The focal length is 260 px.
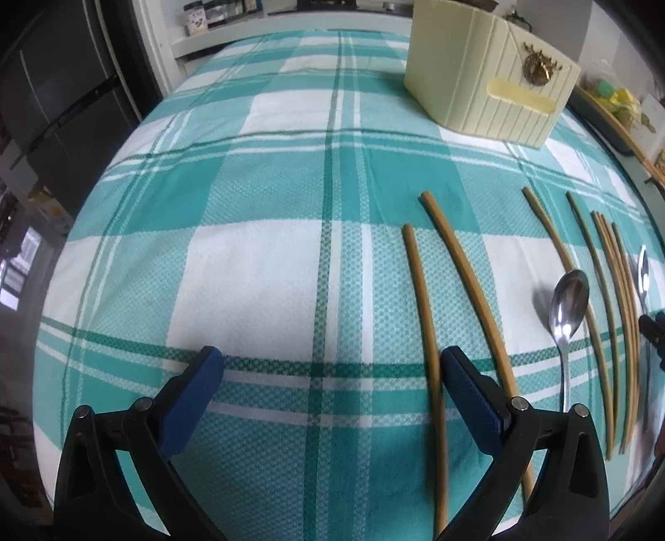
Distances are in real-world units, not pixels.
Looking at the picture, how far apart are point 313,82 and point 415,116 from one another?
4.90 inches

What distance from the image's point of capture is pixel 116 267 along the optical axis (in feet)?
0.417

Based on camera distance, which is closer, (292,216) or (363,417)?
(363,417)

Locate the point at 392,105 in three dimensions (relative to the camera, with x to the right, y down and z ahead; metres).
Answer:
(0.059, -0.162, 0.200)

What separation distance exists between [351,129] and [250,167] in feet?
0.275

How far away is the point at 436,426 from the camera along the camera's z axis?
0.090m

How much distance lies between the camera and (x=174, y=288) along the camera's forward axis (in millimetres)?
120

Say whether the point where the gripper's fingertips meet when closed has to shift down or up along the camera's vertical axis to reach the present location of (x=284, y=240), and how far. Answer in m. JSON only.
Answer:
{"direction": "up", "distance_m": 0.053}

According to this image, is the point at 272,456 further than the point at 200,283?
No

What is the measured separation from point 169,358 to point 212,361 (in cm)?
3.2

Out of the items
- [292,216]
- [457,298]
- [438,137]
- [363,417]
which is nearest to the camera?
[363,417]

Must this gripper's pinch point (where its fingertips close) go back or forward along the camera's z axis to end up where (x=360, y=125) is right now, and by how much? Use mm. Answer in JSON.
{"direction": "forward", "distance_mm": 50}

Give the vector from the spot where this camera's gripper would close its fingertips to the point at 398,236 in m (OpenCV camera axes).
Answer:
(0.037, -0.056, 0.002)

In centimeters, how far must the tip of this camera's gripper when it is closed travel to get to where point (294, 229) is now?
6.3

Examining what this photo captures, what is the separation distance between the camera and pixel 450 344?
0.106 metres

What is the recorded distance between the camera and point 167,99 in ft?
0.809

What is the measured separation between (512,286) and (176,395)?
0.165 m

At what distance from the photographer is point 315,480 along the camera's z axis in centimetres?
8.1

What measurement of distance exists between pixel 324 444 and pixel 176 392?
61 mm

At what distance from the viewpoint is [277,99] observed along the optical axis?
207mm

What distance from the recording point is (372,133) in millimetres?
175

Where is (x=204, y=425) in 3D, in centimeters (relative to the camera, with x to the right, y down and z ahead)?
(-5.6, 6.7, 9.1)

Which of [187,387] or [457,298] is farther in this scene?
[457,298]

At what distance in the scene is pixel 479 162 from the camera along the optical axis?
16.4 centimetres

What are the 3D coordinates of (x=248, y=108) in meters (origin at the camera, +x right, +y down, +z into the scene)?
(-0.079, -0.161, 0.201)

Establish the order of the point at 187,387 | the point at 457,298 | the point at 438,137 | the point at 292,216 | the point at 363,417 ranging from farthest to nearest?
1. the point at 438,137
2. the point at 292,216
3. the point at 457,298
4. the point at 363,417
5. the point at 187,387

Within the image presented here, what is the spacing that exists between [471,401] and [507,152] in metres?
0.220
